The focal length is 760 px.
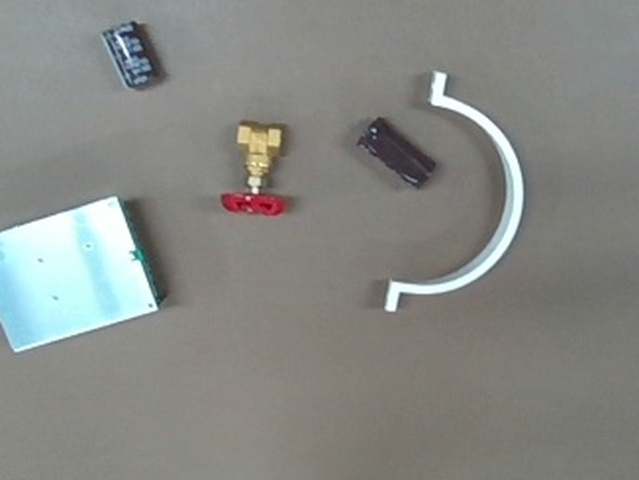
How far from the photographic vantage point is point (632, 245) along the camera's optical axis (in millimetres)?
644

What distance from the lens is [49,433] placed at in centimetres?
68.5

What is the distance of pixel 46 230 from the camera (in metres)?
0.608

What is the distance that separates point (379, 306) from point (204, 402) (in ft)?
0.585

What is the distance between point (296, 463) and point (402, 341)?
15.0 centimetres

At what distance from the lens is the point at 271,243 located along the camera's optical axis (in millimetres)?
647

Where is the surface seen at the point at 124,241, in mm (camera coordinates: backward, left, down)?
(-610, 157, 2)

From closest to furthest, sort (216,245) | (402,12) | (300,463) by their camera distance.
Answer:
(402,12), (216,245), (300,463)

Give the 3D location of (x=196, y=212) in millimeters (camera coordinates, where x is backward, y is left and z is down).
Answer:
(-642, 103, -23)

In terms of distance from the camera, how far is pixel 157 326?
66.3cm

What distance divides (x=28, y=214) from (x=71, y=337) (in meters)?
0.114

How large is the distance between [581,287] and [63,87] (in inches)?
18.34

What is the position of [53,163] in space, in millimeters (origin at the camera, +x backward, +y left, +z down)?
(-634, 222, -64)

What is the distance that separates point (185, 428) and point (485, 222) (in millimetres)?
322

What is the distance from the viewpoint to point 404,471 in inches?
27.19

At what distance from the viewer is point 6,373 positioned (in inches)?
26.51

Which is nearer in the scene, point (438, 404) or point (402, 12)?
point (402, 12)

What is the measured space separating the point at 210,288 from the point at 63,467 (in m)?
0.221

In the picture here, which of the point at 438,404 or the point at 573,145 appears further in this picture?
the point at 438,404

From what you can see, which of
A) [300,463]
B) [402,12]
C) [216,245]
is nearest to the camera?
[402,12]

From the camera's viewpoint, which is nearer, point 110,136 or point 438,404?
point 110,136

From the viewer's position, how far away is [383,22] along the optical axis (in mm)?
608

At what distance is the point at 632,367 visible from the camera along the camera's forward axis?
2.190ft
